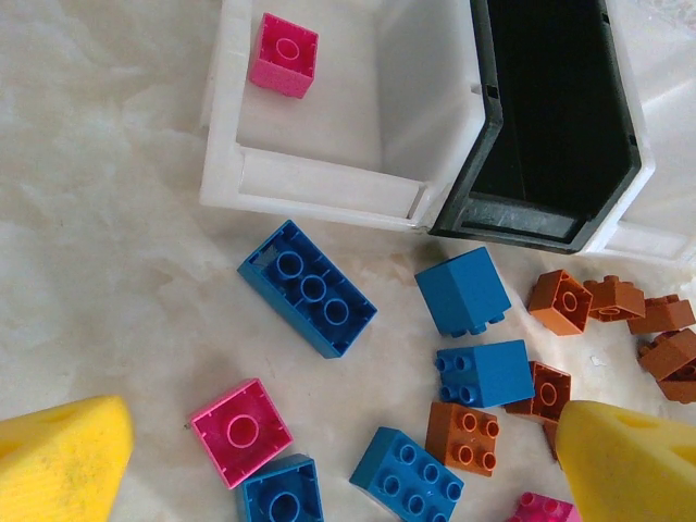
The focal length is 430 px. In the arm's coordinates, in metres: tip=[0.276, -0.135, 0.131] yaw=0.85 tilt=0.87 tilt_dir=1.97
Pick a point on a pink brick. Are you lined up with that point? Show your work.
Pink brick: at (240, 432)
Where the gripper would land if lowered straight down: (236, 410)
Error right in the picture ≈ 0.003 m
Error up in the picture ≈ -0.009 m
Picture right, in the arm's axes = (cos(yaw), sin(yaw)) = (cos(0.85), sin(0.85)) = (0.660, 0.751)
Picture up, in the arm's axes = (-sin(yaw), cos(yaw)) = (-0.751, 0.660)
Move = error right * picture right + error up * picture up = 0.003 * (0.660, 0.751) + (-0.009) * (-0.751, 0.660) = (0.009, -0.004) m
Goal = tip + move = (0.276, -0.135) + (0.009, -0.004) = (0.285, -0.139) m
Distance to move = sqrt(0.009^2 + (-0.004)^2) = 0.010 m
Lined up (within 0.02 m)? 0.010 < 0.02, so yes
